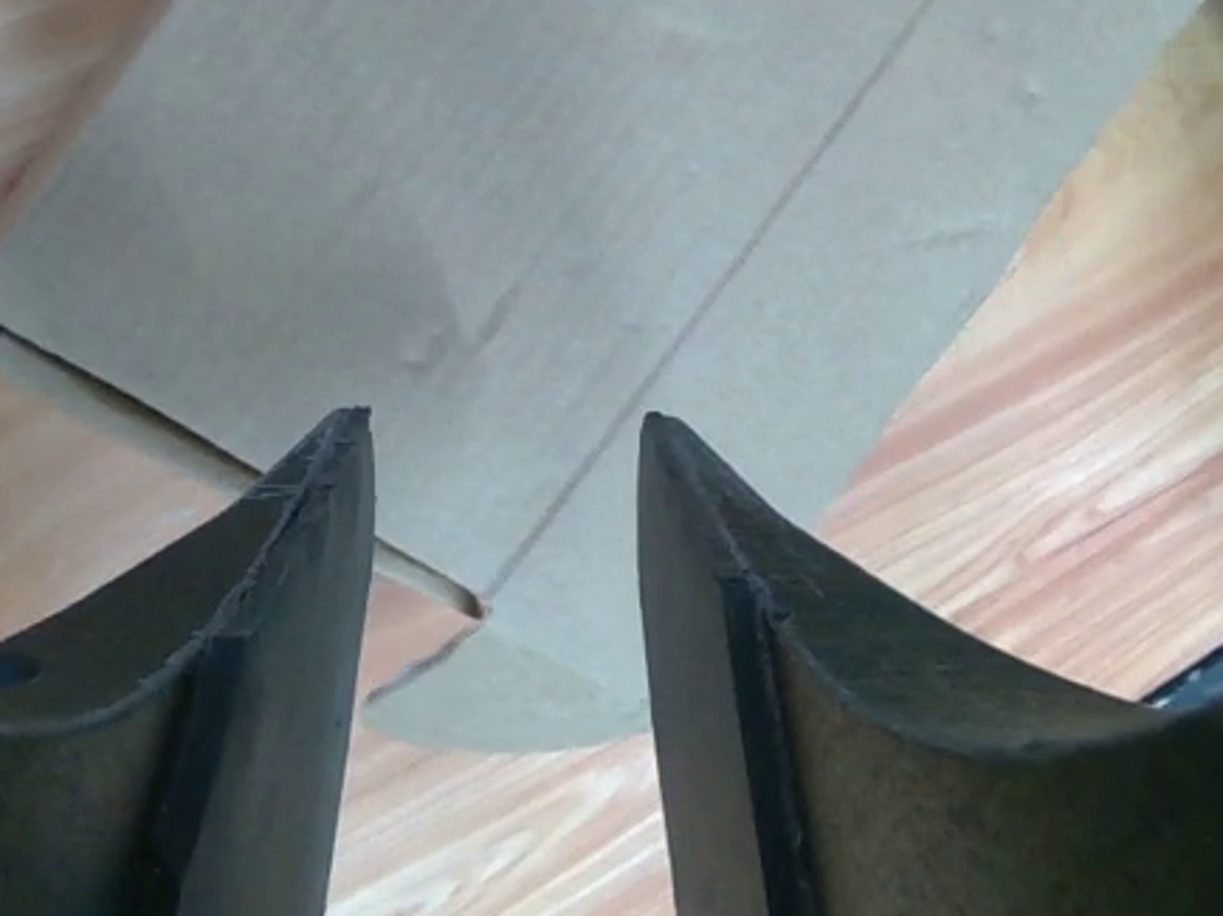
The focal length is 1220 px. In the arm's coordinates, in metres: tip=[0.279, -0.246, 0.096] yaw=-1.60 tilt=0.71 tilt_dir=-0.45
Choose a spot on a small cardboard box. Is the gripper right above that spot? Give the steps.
Small cardboard box: at (587, 133)
Spot straight below the gripper: (433, 363)
Error right in the image ≈ 0.023 m
Error up in the image ≈ 0.033 m
Image right, in the arm's axes = (cos(yaw), sin(yaw)) = (cos(-1.60), sin(-1.60)) = (-0.029, -1.000)
Image up, in the arm's axes = (-sin(yaw), cos(yaw)) = (1.000, -0.029)
Move = error right × image right + error up × image up = 0.023 × (-0.029, -1.000) + 0.033 × (1.000, -0.029) = (0.032, -0.024) m
Target = tip + move = (0.279, -0.246) + (0.032, -0.024) = (0.311, -0.270) m
Length of the move = √(0.032² + (-0.024)²) = 0.040 m
Lined up (within 0.02 m)? 0.040 ≥ 0.02, so no
